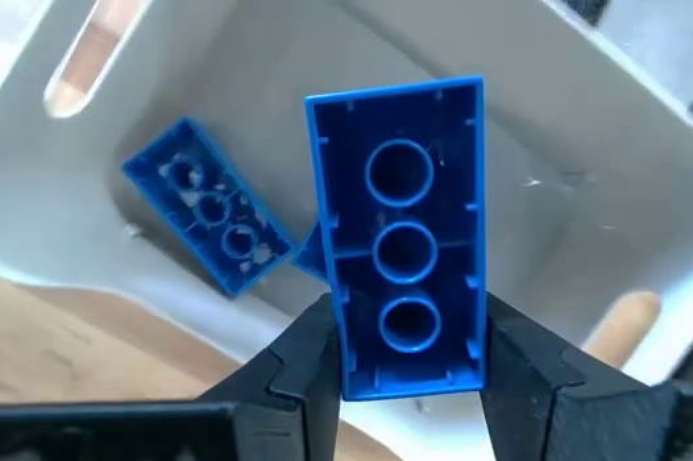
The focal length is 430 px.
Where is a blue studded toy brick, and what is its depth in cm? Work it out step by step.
Pixel: (395, 136)
Edge pixels: (393, 87), (427, 392)
Span in pixels = √((427 − 393)² + (392 − 87)²) = 307 px
Actual span ≈ 6.1 cm
Distance = focal length × actual span / span in pixels = 430 × 6.1 / 307 = 8.5 cm
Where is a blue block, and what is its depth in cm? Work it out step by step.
Pixel: (181, 171)
Edge pixels: (156, 141), (266, 272)
Span in pixels = √((266 − 156)² + (272 − 141)²) = 171 px
Actual span ≈ 6.4 cm
Distance = focal length × actual span / span in pixels = 430 × 6.4 / 171 = 16.1 cm
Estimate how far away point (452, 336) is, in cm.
9.3
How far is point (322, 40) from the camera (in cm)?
18.1
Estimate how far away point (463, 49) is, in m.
0.158
